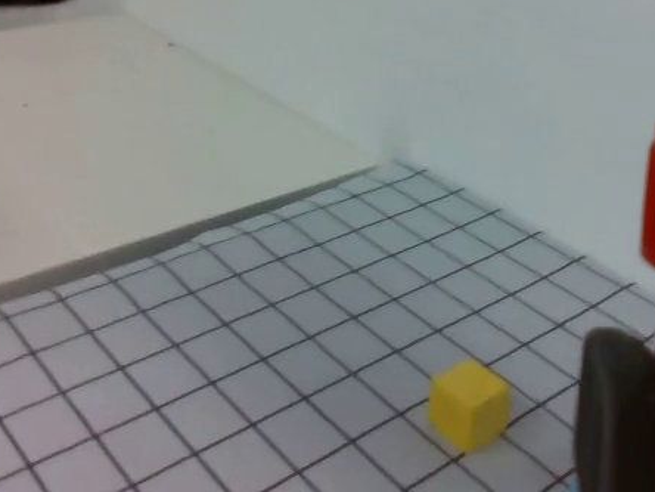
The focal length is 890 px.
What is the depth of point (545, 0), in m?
0.692
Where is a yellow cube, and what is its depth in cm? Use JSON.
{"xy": [469, 405], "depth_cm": 51.5}
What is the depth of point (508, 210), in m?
0.784
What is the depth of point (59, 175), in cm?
81.1
